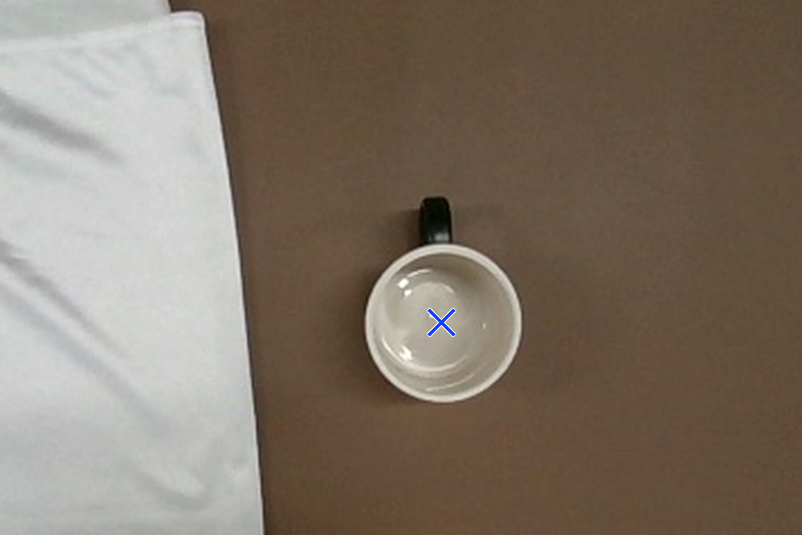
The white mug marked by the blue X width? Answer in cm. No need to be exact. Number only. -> 9
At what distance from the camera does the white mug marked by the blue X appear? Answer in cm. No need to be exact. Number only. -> 55
